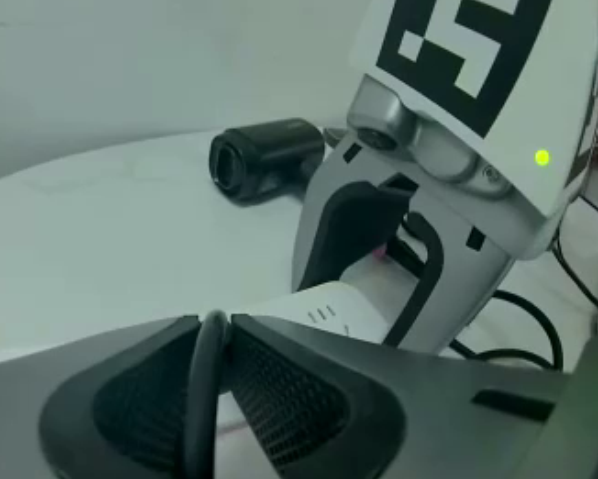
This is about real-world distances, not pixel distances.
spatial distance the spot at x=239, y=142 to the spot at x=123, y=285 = 16.1 cm
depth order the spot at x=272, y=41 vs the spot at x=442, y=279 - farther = the spot at x=272, y=41
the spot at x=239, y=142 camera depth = 24.2 cm
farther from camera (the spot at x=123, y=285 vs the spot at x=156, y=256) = the spot at x=156, y=256
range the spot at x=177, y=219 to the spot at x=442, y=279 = 21.1 cm
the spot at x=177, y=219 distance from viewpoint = 23.8 cm
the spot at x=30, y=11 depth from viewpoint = 15.5 cm
